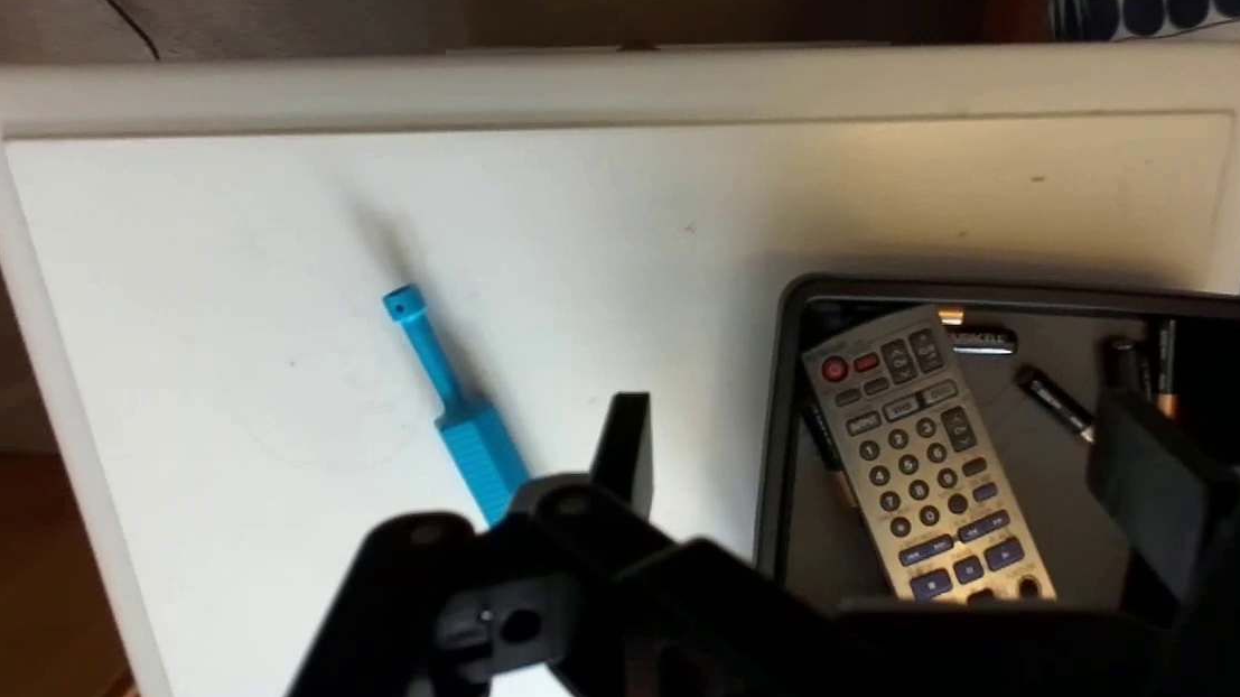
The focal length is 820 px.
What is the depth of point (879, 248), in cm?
29.5
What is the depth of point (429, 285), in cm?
29.5
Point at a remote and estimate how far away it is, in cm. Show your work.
Position in the image: (935, 500)
Edges: (857, 503), (991, 447)
Span in the image = sqrt((991 - 857)^2 + (503 - 447)^2) = 145 px
Real span: about 4.8 cm
Depth = focal length * real span / span in the image = 820 * 4.8 / 145 = 27.1 cm
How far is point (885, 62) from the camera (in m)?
0.278
